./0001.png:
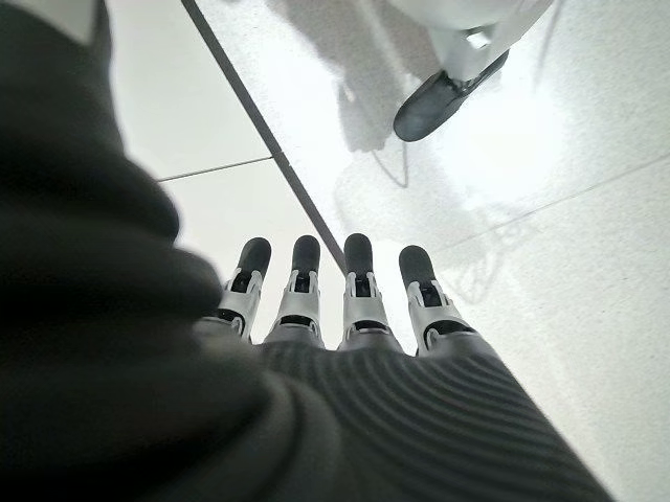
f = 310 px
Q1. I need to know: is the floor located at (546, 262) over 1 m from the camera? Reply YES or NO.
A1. NO

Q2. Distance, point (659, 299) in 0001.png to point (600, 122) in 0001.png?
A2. approximately 0.292 m

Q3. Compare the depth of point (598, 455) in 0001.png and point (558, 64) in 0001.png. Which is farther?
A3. point (598, 455) in 0001.png

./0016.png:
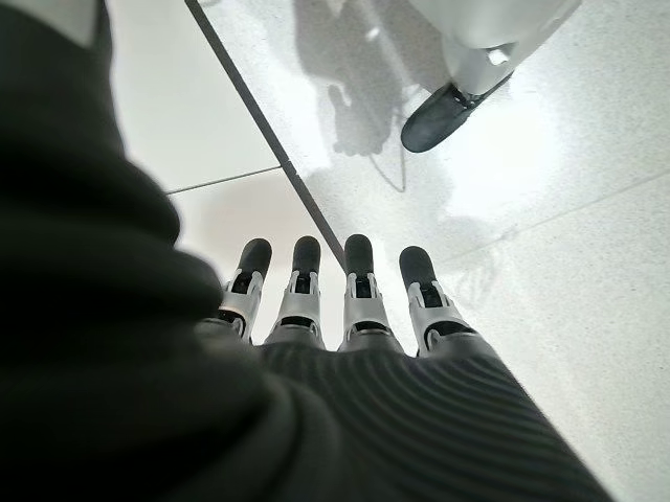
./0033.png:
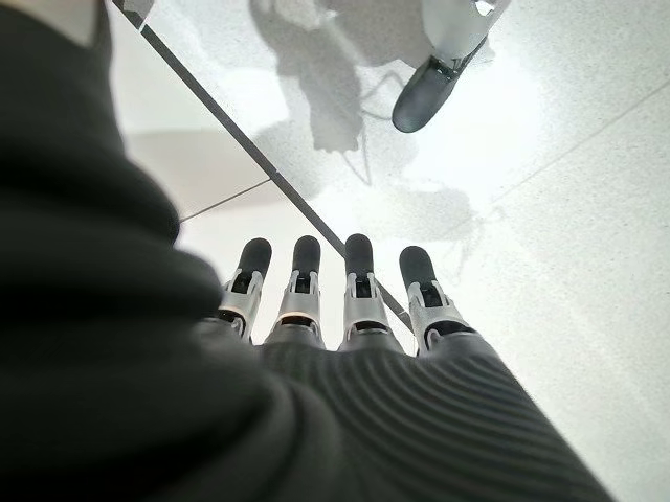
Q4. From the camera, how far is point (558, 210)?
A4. approximately 0.516 m

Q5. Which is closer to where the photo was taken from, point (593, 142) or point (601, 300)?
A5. point (593, 142)

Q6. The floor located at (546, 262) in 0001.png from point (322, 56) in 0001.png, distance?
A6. approximately 0.494 m

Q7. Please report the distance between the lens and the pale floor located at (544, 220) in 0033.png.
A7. approximately 0.527 m

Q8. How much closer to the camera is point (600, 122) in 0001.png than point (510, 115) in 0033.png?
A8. 0.064 m

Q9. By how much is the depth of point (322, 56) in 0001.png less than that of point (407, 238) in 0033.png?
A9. 0.094 m

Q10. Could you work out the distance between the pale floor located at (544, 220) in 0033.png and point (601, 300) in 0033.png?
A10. approximately 0.185 m

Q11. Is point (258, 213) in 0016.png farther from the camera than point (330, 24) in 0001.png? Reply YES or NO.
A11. NO

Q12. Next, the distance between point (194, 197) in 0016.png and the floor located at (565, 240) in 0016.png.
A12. approximately 0.550 m

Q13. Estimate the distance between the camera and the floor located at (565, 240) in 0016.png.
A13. approximately 0.486 m

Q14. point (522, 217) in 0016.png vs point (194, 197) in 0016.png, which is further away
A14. point (522, 217) in 0016.png

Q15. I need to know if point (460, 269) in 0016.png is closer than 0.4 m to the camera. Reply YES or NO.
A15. NO

